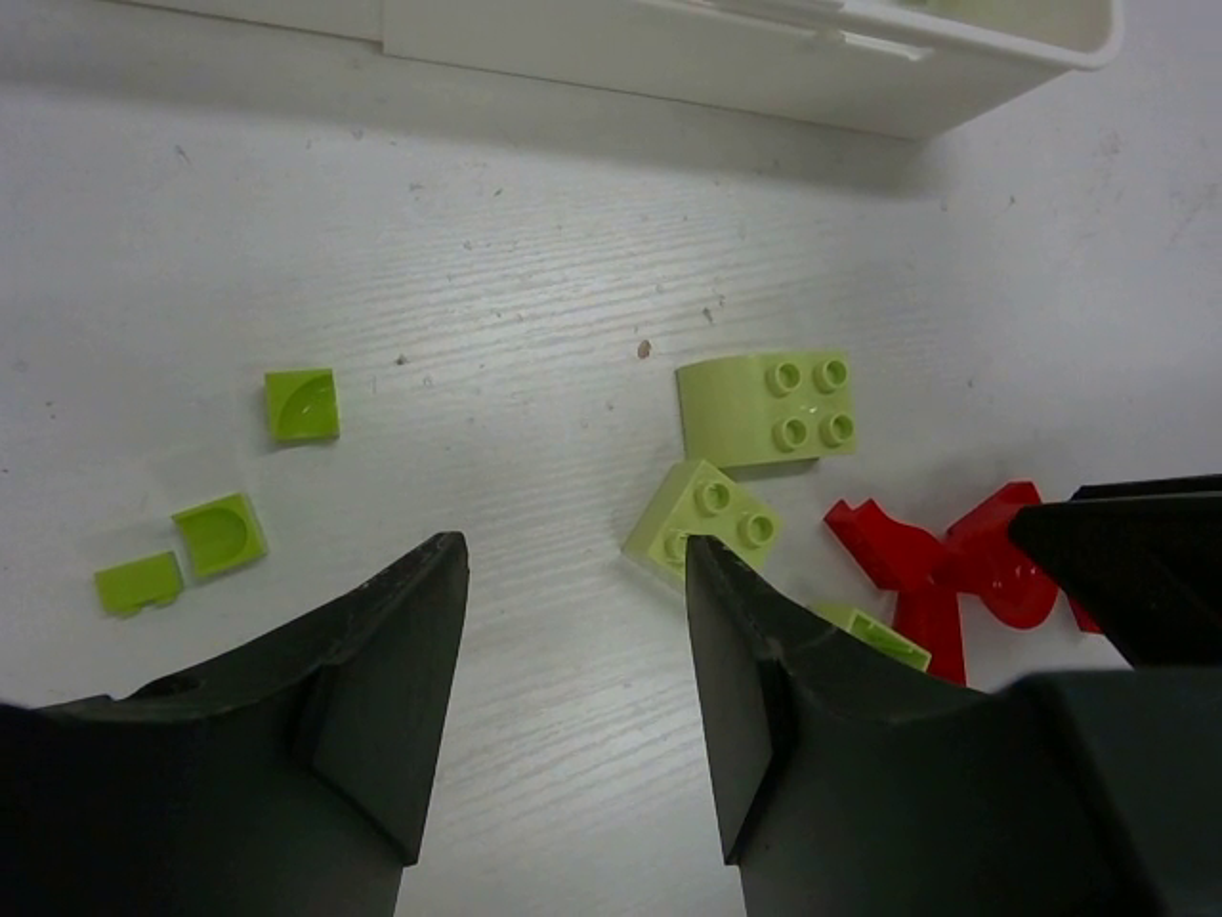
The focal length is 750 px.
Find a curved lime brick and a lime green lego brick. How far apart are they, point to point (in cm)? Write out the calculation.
Curved lime brick: at (302, 409), depth ≈ 18.4 cm
Lime green lego brick: at (149, 581), depth ≈ 17.3 cm
Gap across the image ≈ 5.2 cm
Depth gap = 18.4 − 17.3 = 1.1 cm
Distance = √(gap across the image² + depth gap²) = √(5.2² + 1.1²) = 5.3 cm
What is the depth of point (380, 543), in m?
0.196
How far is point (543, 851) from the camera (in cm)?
20.5
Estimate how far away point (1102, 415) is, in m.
0.284
